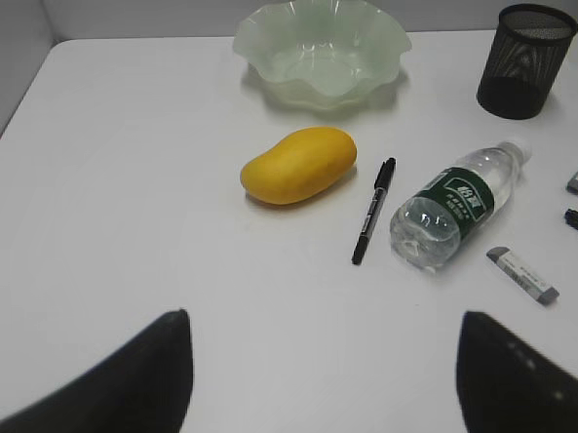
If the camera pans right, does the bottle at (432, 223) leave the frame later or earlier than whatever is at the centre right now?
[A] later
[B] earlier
[A] later

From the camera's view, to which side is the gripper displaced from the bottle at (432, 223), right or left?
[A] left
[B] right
[A] left

